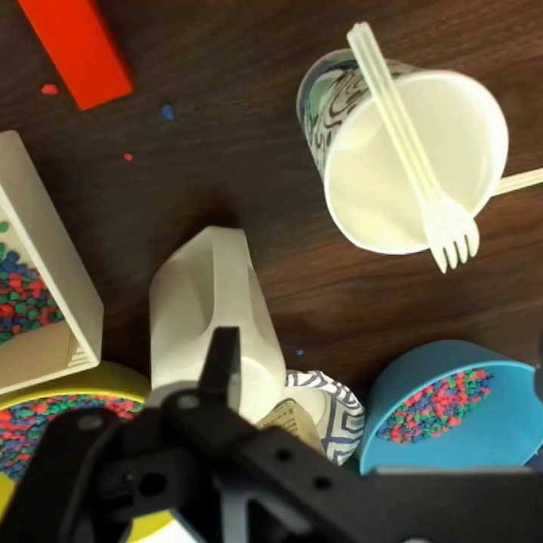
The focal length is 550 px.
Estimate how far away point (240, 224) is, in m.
0.39
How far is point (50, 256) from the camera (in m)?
0.31
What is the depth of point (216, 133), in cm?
34.7
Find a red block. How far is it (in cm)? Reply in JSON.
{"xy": [68, 23], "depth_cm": 25.9}
